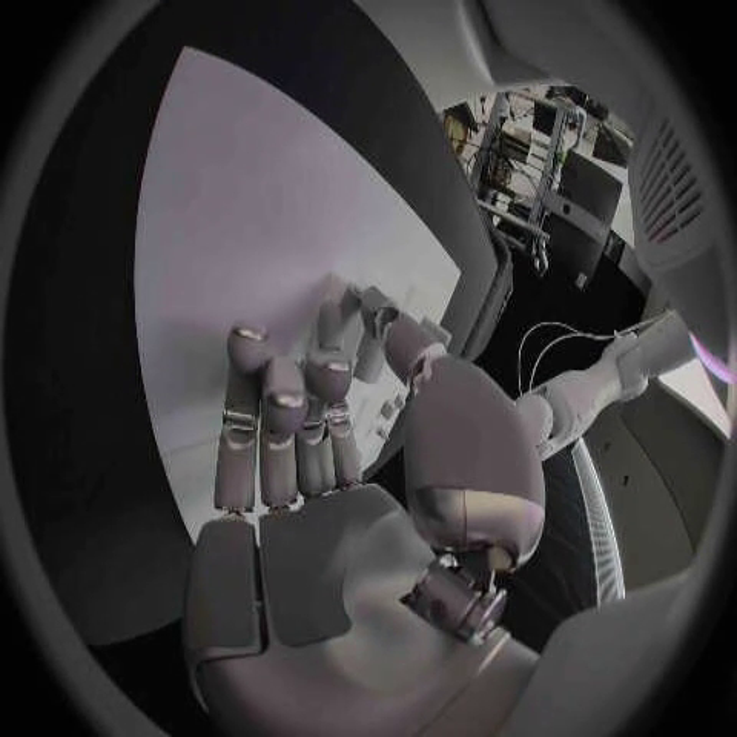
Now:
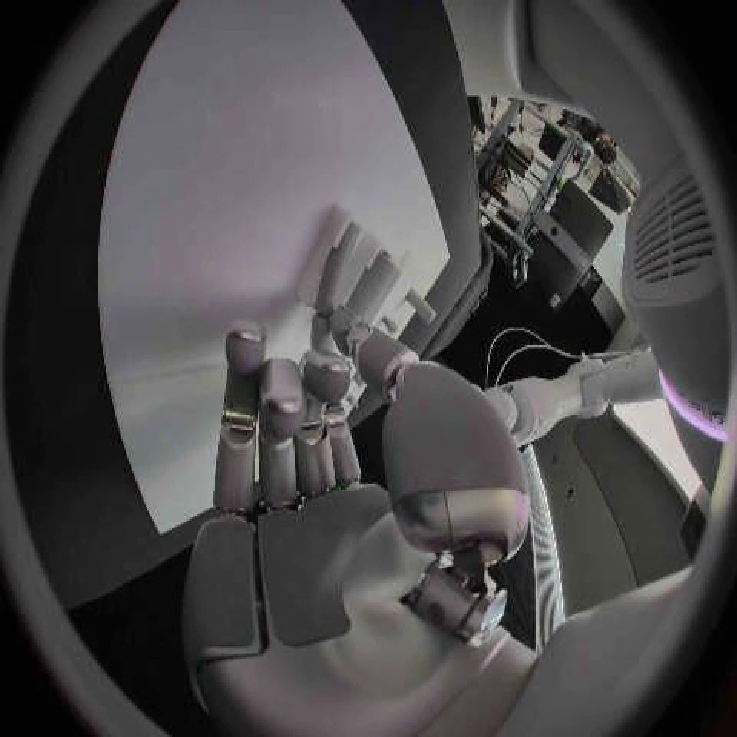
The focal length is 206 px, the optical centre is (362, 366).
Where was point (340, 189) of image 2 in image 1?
[329, 257]
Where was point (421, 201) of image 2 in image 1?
[415, 236]
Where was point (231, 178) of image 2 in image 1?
[230, 282]
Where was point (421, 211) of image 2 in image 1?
[417, 244]
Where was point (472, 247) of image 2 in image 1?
[482, 256]
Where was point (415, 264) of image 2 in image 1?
[423, 294]
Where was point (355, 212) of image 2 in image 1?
[349, 271]
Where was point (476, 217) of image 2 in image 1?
[482, 224]
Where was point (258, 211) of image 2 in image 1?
[259, 300]
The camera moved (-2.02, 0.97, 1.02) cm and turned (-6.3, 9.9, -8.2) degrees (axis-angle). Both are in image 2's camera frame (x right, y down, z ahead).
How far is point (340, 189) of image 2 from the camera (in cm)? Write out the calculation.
Match in image 1: (329, 257)
Lens distortion: too large to triangulate
Depth ~ 10.5 cm
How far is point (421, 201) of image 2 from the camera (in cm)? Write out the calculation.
Match in image 1: (415, 236)
Lens distortion: too large to triangulate
Depth ~ 16.6 cm
